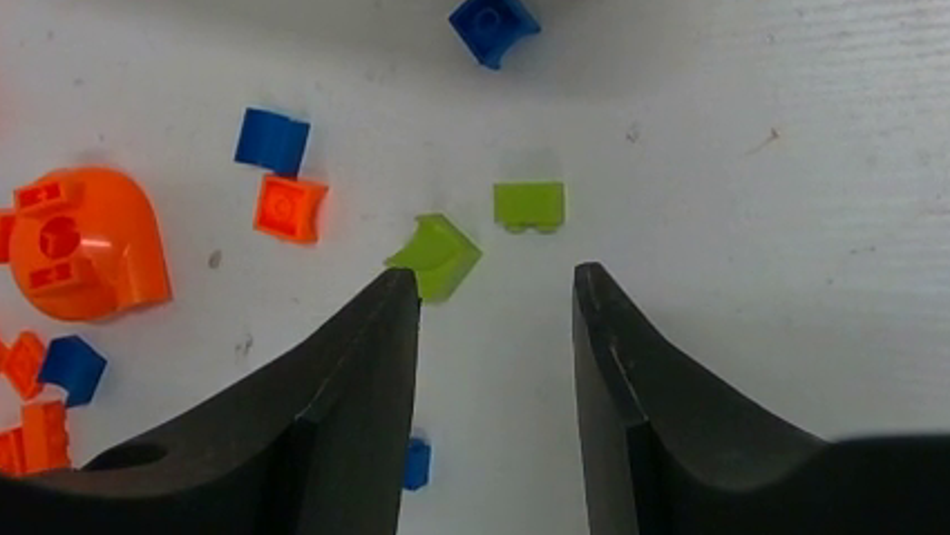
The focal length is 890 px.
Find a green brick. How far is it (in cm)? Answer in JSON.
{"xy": [528, 207], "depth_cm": 21.6}
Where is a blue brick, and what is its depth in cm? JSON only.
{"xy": [492, 19], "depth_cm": 21.8}
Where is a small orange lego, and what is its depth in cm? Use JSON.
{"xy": [289, 202], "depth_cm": 23.8}
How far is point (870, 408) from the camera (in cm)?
19.0
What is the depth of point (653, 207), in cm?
20.9
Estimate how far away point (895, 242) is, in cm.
18.9
